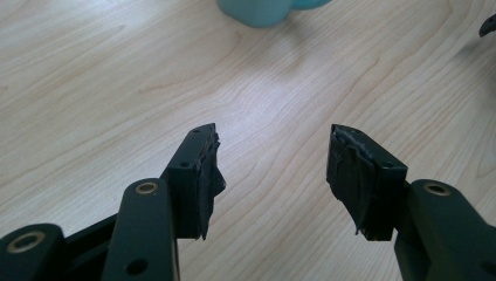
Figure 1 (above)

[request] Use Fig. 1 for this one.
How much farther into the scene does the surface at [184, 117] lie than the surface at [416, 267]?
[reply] About 0.121 m.
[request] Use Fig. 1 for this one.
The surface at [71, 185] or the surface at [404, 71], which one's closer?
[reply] Looks like the surface at [71, 185].
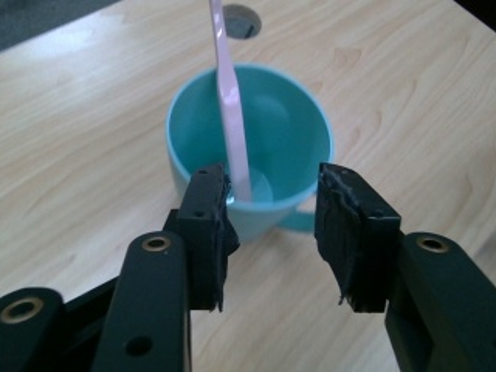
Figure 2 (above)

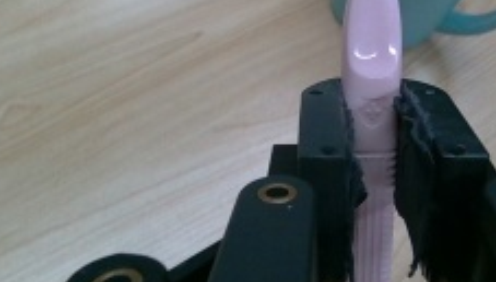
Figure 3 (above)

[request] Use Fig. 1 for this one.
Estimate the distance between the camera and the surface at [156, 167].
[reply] About 0.172 m from the camera.
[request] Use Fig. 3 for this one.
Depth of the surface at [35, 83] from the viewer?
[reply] Maybe 0.261 m.
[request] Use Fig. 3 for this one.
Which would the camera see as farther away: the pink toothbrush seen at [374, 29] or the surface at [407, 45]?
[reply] I'd go with the surface at [407, 45].
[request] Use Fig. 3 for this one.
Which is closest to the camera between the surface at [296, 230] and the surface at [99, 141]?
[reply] It's the surface at [296, 230].
